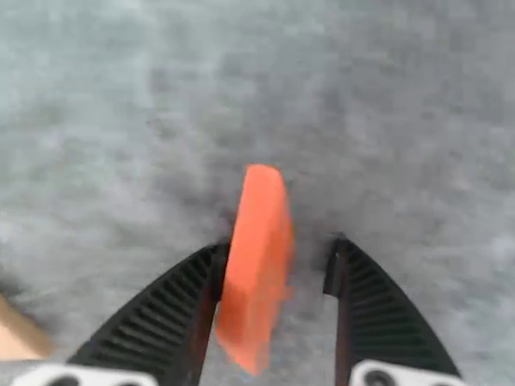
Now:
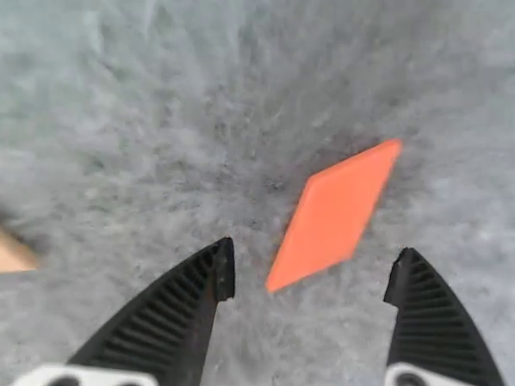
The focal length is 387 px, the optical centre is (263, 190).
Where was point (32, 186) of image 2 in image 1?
[44, 259]
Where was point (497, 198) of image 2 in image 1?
out of view
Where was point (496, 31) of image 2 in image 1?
out of view
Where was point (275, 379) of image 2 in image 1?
out of view
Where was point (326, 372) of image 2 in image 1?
out of view
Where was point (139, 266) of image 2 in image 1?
hidden
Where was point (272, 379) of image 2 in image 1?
out of view
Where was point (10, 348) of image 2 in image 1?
out of view
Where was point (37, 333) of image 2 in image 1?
out of view
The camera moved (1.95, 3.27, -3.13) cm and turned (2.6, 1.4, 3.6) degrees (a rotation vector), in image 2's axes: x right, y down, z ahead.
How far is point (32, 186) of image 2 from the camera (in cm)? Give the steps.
In image 1: (44, 259)
Lens distortion: small
Corrected for the turn = (44, 259) rotated by (-2.6, -1.4, -3.6) degrees = (35, 293)
Disparity in y = 293 - 186 = 107 px
Pixels from centre = 293 - 190 = 103 px
Depth = (focal length · move down - pixels from centre · move ahead) / disparity = (387 · 3.27 - 103 · (-3.13)) / 107 = (1265.49 - (-322.39)) / 107 = 1587.88 / 107 = 14.8 cm
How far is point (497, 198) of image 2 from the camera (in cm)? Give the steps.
In image 1: out of view, so can't triangulate
Depth by eye ≈ 16.3 cm
